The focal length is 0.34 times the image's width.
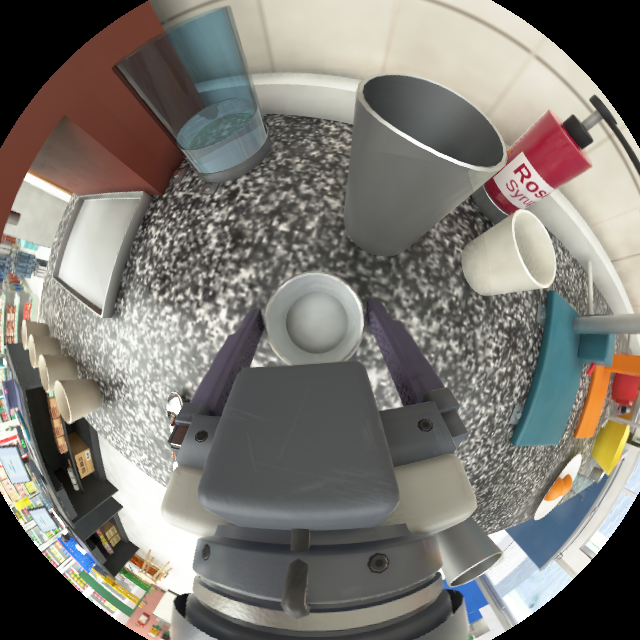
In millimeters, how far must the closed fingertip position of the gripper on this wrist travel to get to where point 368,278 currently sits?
78

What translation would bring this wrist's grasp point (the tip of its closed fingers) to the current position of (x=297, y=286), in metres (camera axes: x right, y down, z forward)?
(-0.013, -0.022, 0.004)

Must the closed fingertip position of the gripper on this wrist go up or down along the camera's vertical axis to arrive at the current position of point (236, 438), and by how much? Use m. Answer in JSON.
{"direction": "down", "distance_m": 0.025}

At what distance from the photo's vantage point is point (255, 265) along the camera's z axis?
0.215 m

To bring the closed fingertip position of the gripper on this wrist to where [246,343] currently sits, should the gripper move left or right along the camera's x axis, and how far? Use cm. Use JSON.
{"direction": "left", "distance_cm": 3.9}

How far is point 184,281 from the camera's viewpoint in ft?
0.710

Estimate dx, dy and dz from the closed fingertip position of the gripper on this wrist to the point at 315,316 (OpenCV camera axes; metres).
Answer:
(0.000, 0.001, 0.040)

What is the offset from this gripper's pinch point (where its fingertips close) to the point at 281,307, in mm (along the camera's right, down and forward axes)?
(-28, -6, 13)

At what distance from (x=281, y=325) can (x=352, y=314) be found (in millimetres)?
63

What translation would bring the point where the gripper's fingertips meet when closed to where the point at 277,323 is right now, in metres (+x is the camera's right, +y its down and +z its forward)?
(-0.030, 0.008, 0.009)

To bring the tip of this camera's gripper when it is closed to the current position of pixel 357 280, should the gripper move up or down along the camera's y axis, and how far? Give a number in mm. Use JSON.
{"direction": "up", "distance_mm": 35}

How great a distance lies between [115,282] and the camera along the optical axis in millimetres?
209

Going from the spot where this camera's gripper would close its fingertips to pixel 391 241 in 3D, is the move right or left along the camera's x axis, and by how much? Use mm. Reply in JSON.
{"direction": "right", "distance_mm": 65}

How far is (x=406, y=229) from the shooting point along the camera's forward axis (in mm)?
141

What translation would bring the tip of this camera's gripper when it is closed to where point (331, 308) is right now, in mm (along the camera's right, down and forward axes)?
(16, -6, 40)

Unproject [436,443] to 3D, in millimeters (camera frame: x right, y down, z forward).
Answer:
(32, 33, 47)

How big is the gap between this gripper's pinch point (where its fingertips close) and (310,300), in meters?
0.043

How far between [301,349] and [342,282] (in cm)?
8.5

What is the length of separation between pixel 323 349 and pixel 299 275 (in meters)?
0.083

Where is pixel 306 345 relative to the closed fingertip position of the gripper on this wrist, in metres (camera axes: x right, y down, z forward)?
(-0.008, 0.029, 0.040)
